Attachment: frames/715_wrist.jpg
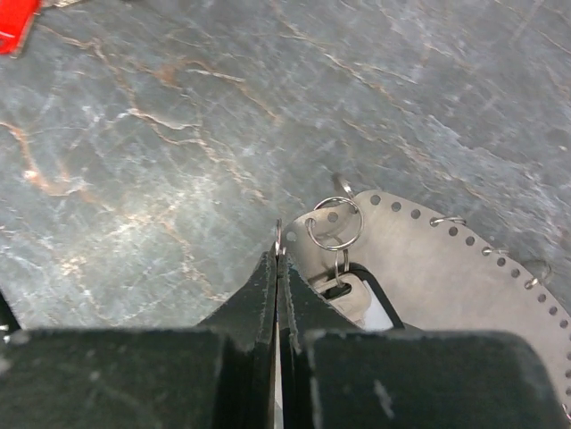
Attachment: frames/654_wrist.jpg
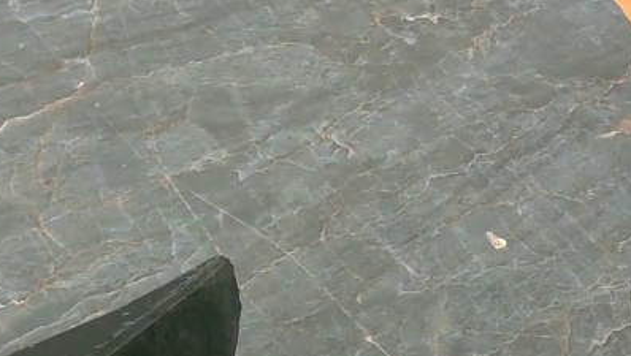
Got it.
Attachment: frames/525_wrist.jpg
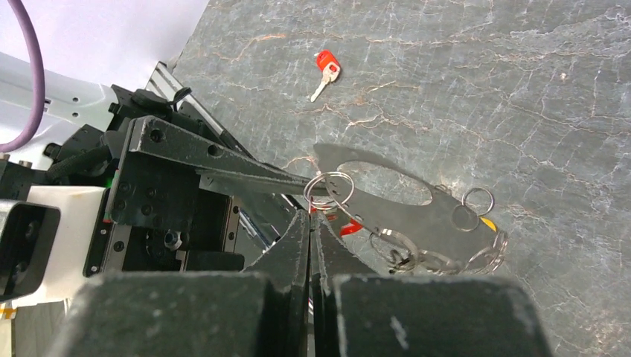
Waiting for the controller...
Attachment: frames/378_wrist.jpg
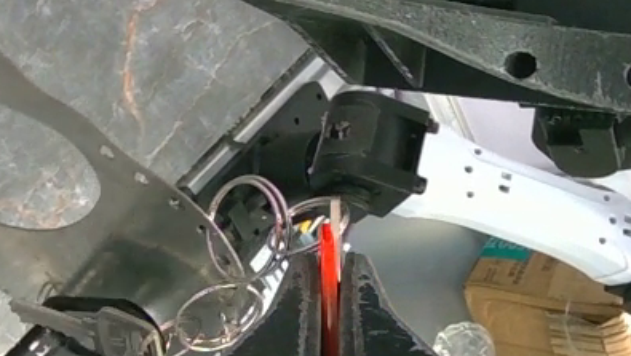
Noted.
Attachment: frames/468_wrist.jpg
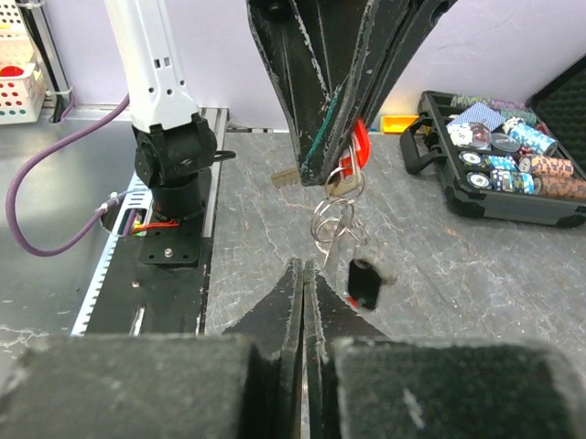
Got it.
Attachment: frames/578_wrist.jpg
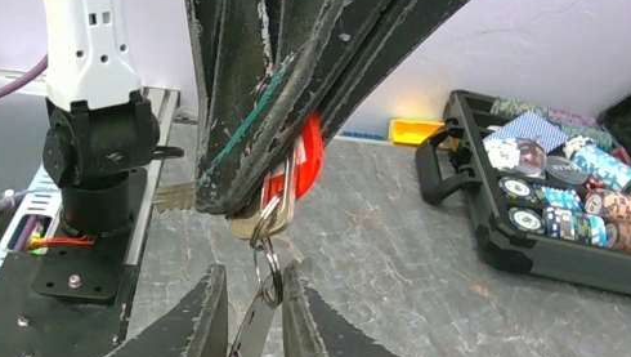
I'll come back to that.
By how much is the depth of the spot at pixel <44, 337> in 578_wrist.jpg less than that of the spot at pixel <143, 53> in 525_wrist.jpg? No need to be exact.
29 cm
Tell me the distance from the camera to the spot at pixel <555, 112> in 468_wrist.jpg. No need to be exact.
About 71 cm
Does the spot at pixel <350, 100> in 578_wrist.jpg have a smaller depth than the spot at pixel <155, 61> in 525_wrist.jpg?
Yep
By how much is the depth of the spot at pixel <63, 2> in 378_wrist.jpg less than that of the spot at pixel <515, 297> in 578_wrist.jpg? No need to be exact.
11 cm
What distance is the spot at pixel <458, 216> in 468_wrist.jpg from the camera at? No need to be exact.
About 59 cm
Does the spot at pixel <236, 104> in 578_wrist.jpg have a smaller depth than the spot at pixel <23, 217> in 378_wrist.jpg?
Yep
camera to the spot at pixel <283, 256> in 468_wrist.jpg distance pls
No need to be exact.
About 51 cm
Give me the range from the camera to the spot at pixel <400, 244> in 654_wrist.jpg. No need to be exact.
About 27 cm
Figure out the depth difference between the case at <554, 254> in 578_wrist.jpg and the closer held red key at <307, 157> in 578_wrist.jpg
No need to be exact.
About 44 cm
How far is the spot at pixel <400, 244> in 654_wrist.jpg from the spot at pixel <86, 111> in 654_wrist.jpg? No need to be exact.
About 14 cm
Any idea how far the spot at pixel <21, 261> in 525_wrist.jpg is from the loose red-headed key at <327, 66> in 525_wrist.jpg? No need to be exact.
About 34 cm
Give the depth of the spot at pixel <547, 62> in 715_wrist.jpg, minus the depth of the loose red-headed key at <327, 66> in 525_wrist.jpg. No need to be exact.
-17 cm
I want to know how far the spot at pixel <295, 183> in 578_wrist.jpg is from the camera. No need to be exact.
About 13 cm
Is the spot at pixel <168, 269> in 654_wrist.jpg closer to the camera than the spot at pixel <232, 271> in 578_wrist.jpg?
Yep
